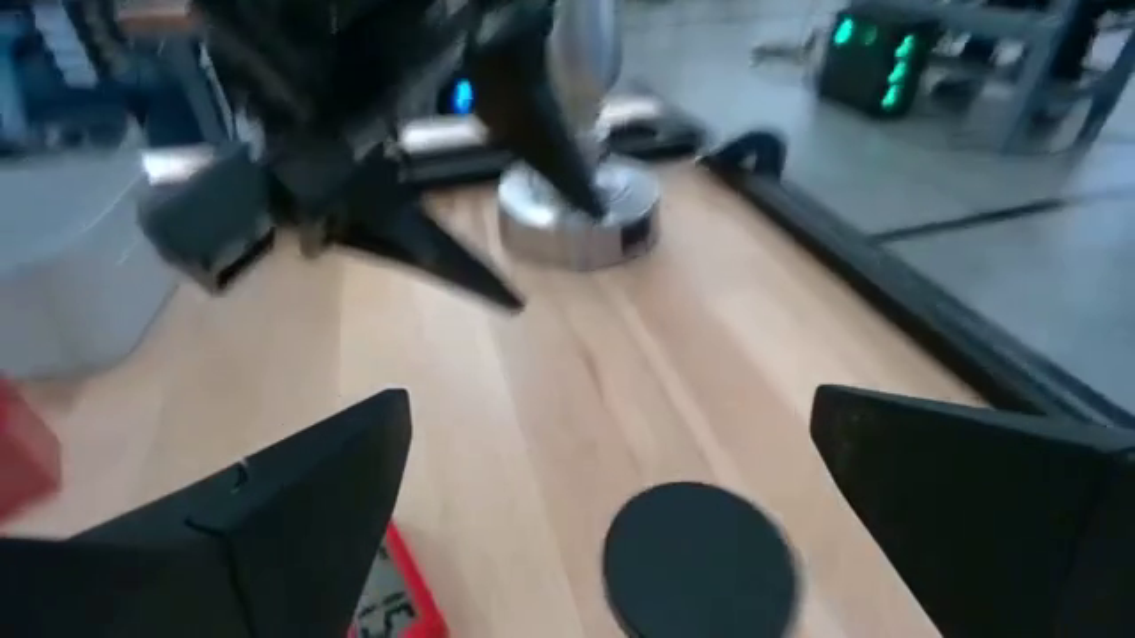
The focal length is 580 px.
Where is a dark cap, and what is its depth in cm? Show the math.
Position in the image: (697, 559)
Opposite edges: (603, 560), (793, 560)
Size in pixels = 793 - 603 = 190 px
Physical size ≈ 4.5 cm
Distance = focal length * physical size / size in pixels = 580 * 4.5 / 190 = 13.7 cm
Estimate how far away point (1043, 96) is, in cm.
260.8
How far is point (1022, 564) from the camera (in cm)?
6.6
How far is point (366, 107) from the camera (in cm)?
18.3
